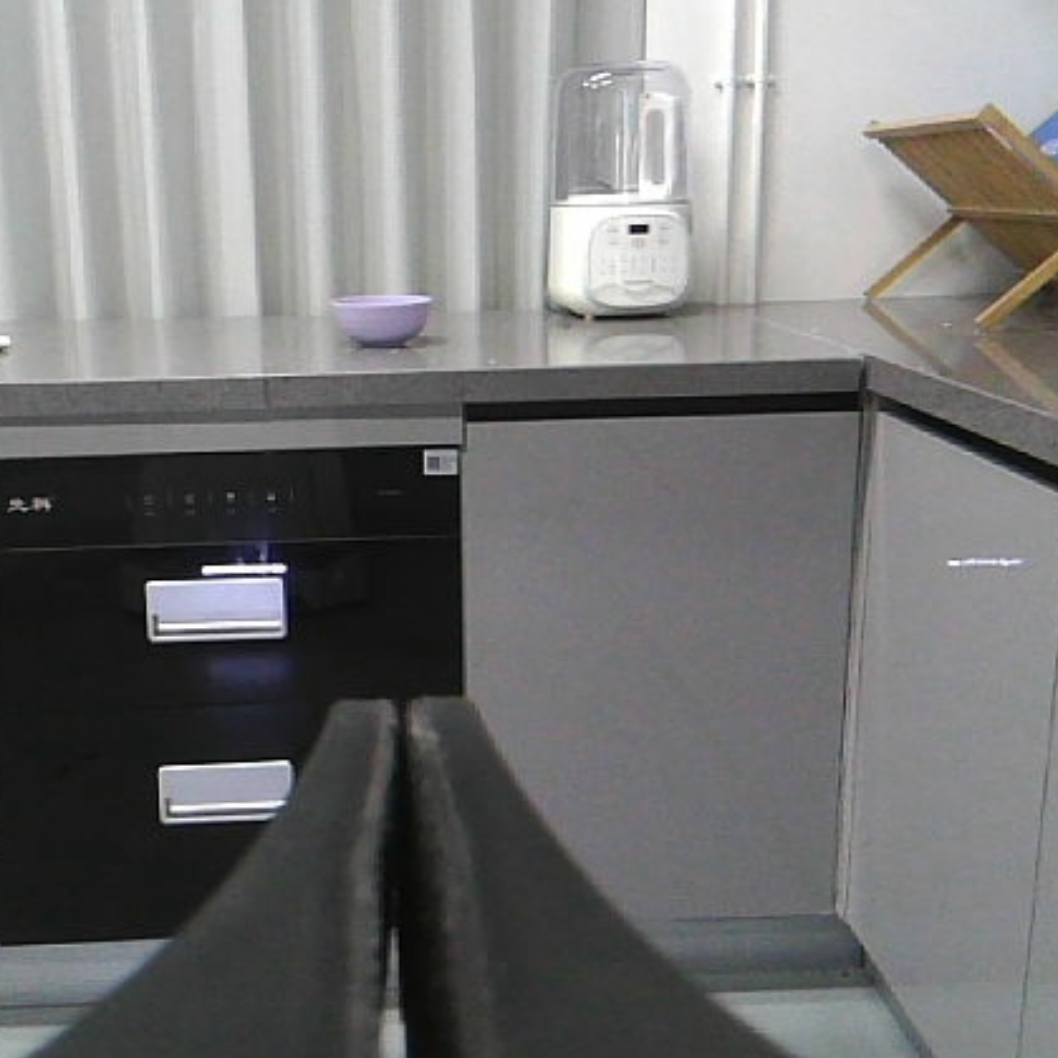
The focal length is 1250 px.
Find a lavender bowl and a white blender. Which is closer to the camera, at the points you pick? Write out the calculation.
Lavender bowl: at (374, 316), depth ≈ 156.6 cm
White blender: at (622, 215), depth ≈ 177.2 cm
Comparison: 156.6 < 177.2
Closer: lavender bowl
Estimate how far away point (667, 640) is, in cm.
148.7
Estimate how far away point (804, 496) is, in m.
1.44
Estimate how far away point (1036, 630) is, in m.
1.10
